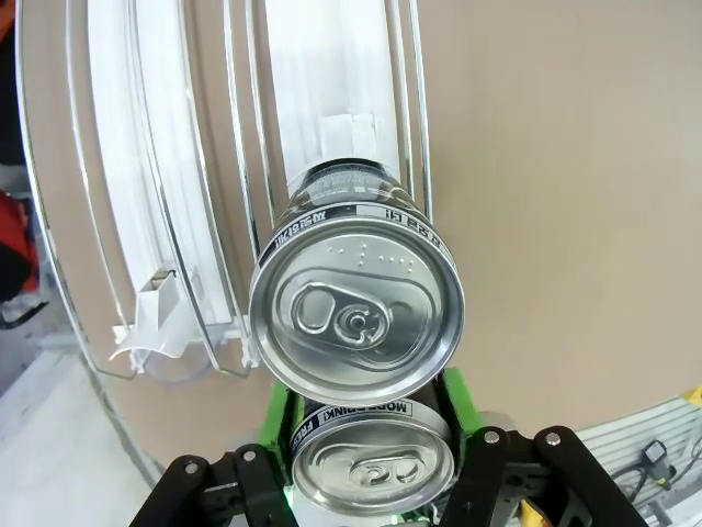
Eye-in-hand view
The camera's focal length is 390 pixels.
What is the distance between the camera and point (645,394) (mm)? 322
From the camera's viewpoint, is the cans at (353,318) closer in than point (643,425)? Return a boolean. True
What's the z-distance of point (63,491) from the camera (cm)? 105.0
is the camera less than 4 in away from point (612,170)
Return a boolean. False
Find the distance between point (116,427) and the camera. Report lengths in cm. 144.0
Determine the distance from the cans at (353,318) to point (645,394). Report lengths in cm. 38.6
